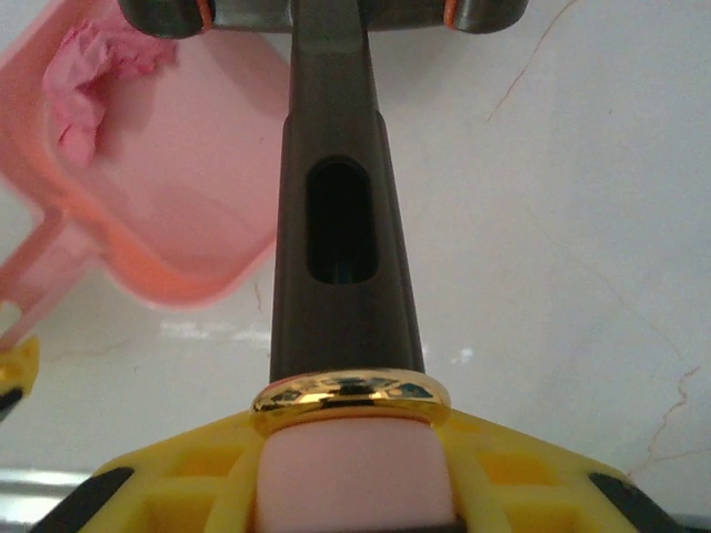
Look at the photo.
**Who is nearer to the camera, the dark brush handle seen at (x=339, y=244) or the pink wad seen at (x=89, y=78)?**
The dark brush handle

**Tell me how far it is between the point at (x=544, y=141) and the dark brush handle seen at (x=339, y=244). (Unit: mm)**
174 mm

**Let me check the distance from the point at (x=386, y=491) to the pink wad seen at (x=89, y=78). (Unit: mm)**
230 mm

